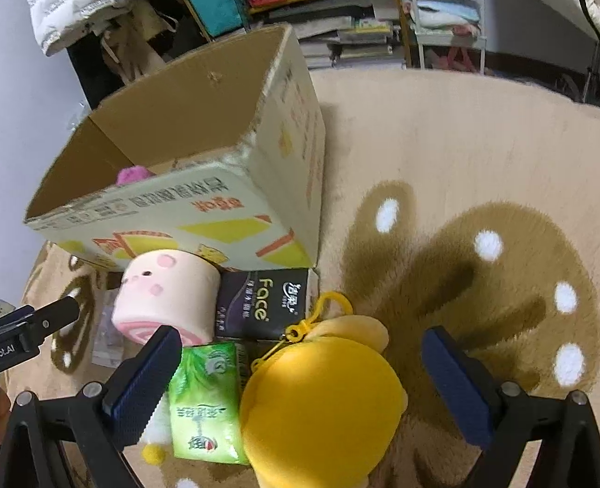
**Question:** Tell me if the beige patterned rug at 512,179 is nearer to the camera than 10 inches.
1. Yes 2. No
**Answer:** 1

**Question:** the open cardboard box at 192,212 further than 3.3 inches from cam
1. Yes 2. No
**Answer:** 1

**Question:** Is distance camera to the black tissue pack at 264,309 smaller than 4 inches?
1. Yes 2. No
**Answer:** 2

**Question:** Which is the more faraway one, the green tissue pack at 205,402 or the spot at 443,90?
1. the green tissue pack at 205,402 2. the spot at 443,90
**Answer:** 2

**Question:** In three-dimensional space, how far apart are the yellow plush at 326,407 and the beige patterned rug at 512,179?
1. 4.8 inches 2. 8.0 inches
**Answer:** 2

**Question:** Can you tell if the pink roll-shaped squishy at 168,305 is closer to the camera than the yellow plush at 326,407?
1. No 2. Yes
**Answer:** 1

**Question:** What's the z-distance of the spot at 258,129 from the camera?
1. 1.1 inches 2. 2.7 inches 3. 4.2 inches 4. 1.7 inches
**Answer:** 3

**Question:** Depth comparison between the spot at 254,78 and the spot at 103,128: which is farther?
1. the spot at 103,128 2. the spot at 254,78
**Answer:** 1

